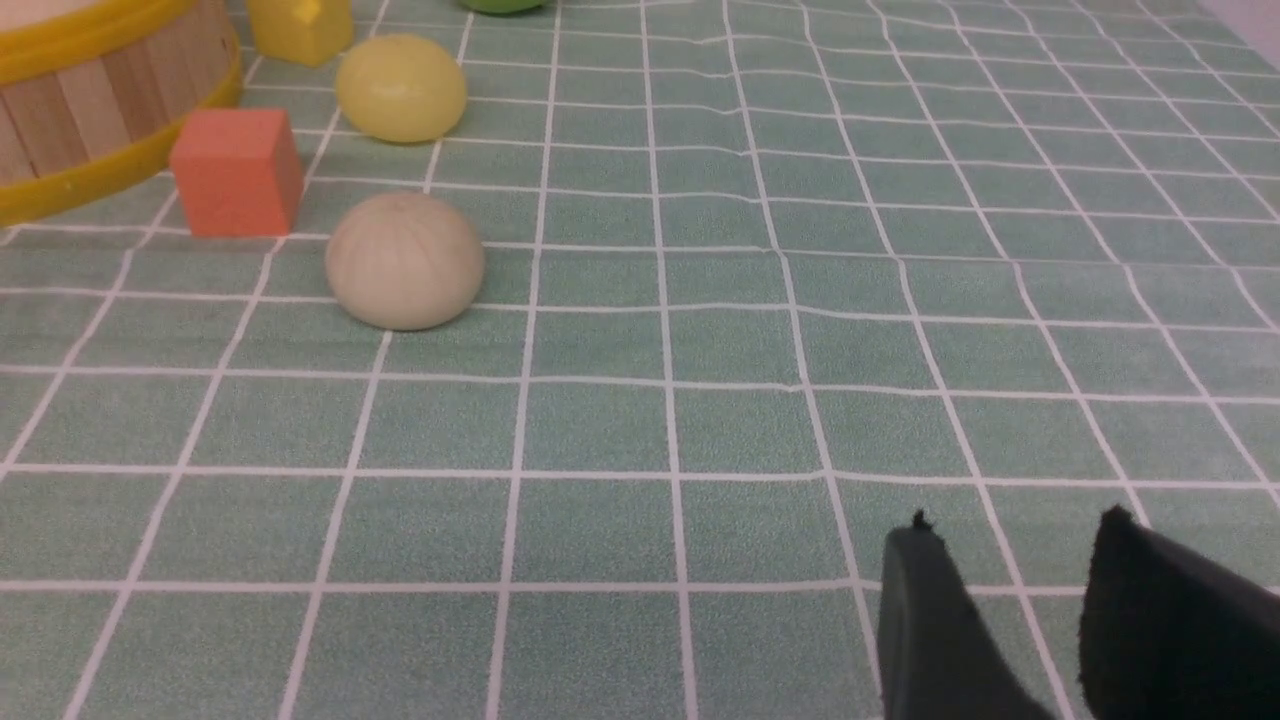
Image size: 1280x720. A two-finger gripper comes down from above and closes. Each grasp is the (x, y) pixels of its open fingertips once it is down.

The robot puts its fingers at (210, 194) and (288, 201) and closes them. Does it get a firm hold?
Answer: No

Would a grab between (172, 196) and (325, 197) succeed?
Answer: Yes

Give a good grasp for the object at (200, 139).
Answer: [[174, 194], [324, 196]]

